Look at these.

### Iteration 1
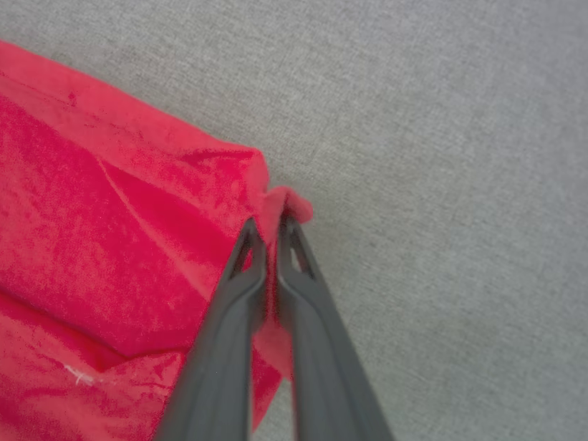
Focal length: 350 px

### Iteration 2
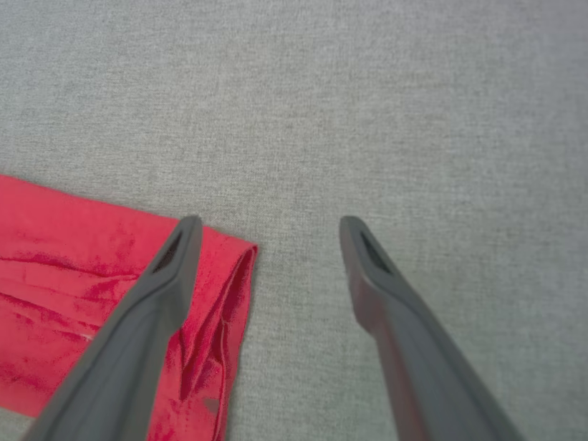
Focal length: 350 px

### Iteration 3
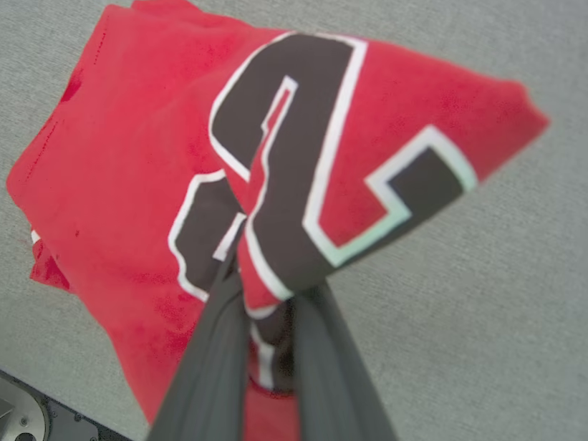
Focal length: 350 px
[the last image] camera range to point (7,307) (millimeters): 213
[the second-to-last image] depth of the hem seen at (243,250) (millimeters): 168
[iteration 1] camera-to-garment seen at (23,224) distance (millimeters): 157
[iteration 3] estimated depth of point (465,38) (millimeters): 232
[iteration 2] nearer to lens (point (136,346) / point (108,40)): point (136,346)
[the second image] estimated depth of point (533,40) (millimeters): 182
